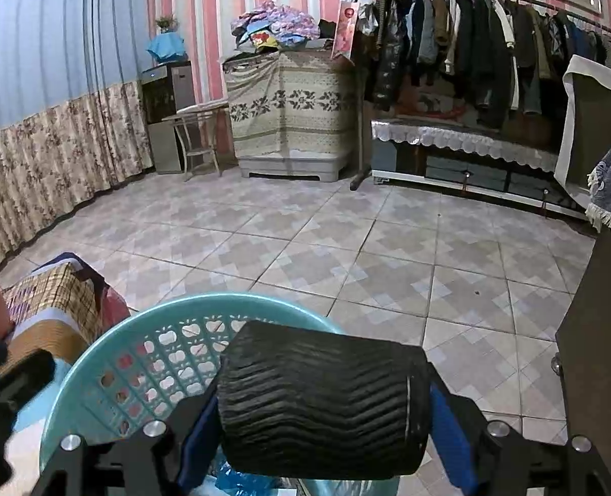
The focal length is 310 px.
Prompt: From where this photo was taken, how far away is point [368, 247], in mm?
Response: 1280 mm

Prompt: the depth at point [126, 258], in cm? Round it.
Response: 138 cm

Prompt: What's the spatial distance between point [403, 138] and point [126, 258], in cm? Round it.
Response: 165 cm

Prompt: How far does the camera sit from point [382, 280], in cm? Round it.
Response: 108 cm

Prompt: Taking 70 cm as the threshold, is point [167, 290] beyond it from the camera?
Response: yes

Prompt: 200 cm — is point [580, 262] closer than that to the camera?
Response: yes

